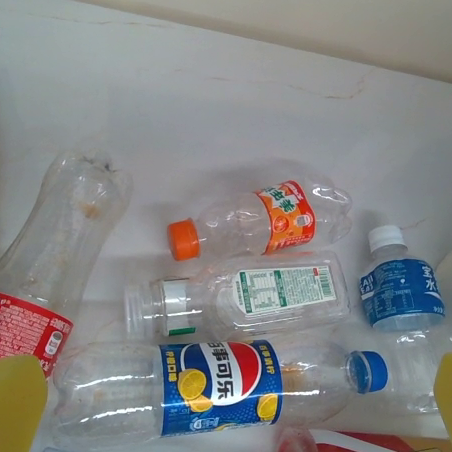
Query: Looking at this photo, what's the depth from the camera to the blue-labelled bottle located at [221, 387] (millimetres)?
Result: The distance between the lens and the blue-labelled bottle located at [221, 387] is 242 millimetres.
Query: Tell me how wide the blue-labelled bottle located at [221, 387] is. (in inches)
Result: To grasp the blue-labelled bottle located at [221, 387], the gripper must open about 2 inches.
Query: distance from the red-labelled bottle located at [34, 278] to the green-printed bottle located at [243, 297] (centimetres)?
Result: In the real scene, the red-labelled bottle located at [34, 278] and the green-printed bottle located at [243, 297] are separated by 13 centimetres, point to point.
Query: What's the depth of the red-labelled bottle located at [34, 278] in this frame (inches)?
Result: The estimated depth of the red-labelled bottle located at [34, 278] from the camera is 9 inches.
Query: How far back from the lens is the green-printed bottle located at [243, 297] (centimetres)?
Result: The camera is separated from the green-printed bottle located at [243, 297] by 27 centimetres.
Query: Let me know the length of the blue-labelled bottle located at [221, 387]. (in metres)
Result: Physically, the blue-labelled bottle located at [221, 387] is about 0.23 metres in length.
